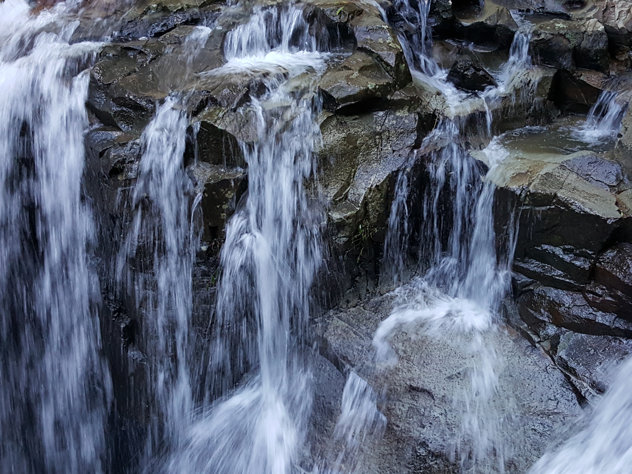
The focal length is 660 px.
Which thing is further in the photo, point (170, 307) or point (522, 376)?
point (170, 307)

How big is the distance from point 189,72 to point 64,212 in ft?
4.76

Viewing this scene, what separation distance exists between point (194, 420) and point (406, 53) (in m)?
3.40

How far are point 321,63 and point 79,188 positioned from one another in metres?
2.08

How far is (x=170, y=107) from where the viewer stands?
486 centimetres

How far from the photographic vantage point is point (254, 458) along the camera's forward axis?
14.0 feet

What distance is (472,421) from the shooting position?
12.4ft

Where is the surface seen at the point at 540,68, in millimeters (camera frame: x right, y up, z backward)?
(1851, 1392, -5374)

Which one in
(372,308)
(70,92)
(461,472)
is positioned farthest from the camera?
(70,92)

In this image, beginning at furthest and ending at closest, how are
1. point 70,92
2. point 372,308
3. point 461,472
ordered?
point 70,92 → point 372,308 → point 461,472

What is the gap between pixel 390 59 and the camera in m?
5.06

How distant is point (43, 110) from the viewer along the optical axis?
5.37m

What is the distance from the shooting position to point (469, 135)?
502 cm

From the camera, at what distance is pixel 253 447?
14.2ft

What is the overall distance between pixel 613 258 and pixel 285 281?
7.00 ft

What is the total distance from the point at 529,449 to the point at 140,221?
9.69 feet

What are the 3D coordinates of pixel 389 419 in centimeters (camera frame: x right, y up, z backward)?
(44, -110, -391)

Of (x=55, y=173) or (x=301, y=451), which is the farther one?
(x=55, y=173)

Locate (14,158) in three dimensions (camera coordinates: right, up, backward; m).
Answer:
(-2.36, 0.62, -5.48)

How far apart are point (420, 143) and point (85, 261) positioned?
2653 mm

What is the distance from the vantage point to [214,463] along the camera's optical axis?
443 centimetres

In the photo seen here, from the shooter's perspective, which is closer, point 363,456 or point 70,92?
point 363,456

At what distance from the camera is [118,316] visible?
490cm
